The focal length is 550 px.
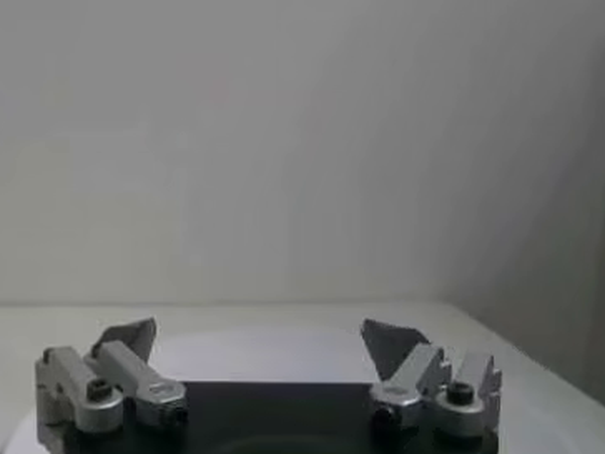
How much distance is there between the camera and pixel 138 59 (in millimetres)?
586

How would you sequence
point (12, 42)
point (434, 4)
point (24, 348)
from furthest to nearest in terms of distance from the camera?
point (434, 4)
point (12, 42)
point (24, 348)

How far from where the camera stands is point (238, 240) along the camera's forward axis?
0.642m

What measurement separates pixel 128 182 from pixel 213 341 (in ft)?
0.787

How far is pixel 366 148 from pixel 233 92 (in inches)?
6.68

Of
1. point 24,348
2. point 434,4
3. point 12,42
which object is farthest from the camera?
point 434,4

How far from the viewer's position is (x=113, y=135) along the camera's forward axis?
0.595 metres

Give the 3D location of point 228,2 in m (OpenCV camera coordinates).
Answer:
(-0.083, -0.252, 0.593)

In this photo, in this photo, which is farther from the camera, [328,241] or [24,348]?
[328,241]

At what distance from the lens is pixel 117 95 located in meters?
0.588

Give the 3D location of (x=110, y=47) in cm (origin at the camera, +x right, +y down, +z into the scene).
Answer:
(-21.5, -20.1, 57.9)

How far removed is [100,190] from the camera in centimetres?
60.2

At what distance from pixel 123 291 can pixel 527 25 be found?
0.569 metres

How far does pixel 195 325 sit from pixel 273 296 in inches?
4.69

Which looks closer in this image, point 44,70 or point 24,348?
point 24,348

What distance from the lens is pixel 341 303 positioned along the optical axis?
670mm

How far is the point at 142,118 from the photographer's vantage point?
598mm

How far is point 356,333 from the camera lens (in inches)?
21.90

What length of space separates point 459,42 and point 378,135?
0.143m

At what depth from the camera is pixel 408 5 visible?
631 mm

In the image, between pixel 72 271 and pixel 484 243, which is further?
pixel 484 243

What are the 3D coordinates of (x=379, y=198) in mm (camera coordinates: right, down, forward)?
(90, -35, 666)

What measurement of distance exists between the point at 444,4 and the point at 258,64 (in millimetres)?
227
